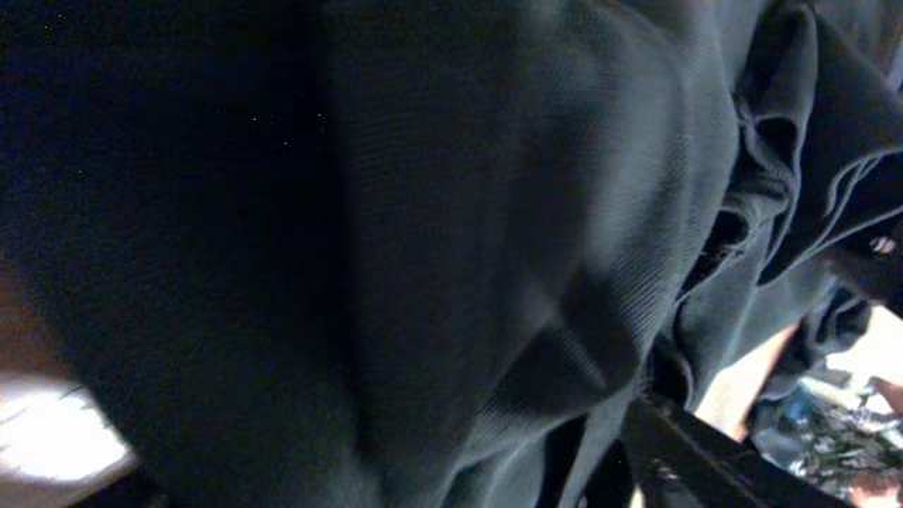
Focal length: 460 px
displacement to the dark cloth located at (361, 289), fingertip origin, gripper axes
Spell it out.
Answer: One centimetre left, three centimetres up and one centimetre back.
